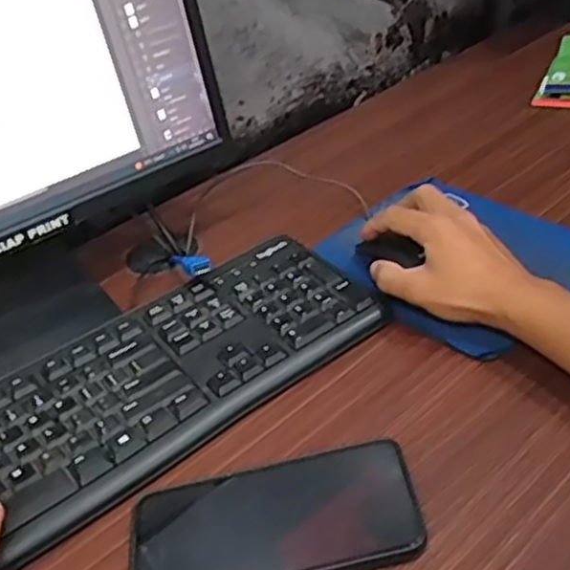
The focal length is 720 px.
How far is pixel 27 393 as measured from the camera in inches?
20.81

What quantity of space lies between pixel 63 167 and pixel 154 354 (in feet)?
0.549

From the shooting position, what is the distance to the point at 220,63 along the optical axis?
78.2 centimetres

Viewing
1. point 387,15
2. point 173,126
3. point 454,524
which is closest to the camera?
point 454,524

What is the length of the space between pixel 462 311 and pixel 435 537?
16.3 centimetres

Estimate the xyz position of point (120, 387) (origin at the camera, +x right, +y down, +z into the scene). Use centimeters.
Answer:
(-11.2, 7.2, 51.7)

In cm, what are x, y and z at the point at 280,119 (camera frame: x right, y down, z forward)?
(-0.3, -19.6, 86.5)

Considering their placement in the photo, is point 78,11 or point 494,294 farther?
point 78,11

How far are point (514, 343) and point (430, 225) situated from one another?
0.345ft

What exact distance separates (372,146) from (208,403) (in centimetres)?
40.6

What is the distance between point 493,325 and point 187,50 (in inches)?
13.12

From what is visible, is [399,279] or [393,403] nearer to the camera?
[393,403]

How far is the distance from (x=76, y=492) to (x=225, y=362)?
0.416ft

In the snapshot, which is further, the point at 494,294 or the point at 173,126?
the point at 173,126

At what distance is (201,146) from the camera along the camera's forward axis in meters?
0.642

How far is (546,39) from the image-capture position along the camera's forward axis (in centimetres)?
89.0

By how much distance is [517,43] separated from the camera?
102.3 centimetres

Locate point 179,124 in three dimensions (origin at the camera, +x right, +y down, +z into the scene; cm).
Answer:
(-8.7, -13.5, 62.3)

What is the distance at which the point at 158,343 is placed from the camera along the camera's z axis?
0.546 metres

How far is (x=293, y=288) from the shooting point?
1.863 feet

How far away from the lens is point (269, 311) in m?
0.552

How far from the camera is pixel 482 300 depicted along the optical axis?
0.483m

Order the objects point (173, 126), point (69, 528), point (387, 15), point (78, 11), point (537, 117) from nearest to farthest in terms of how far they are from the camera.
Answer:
point (69, 528) < point (78, 11) < point (173, 126) < point (537, 117) < point (387, 15)
